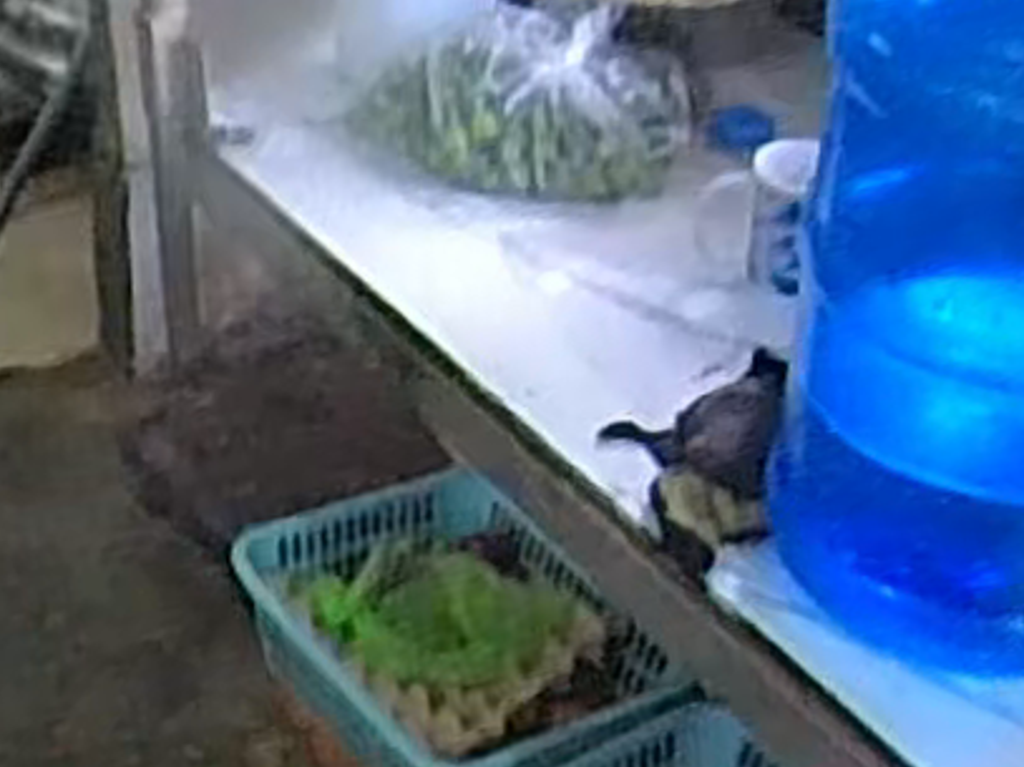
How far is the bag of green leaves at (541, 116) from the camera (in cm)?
153.2
